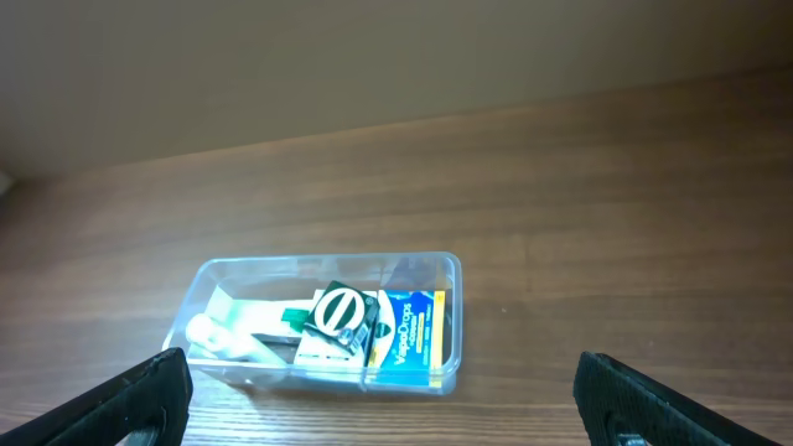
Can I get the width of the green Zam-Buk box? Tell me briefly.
The true width of the green Zam-Buk box is 6.9 centimetres.
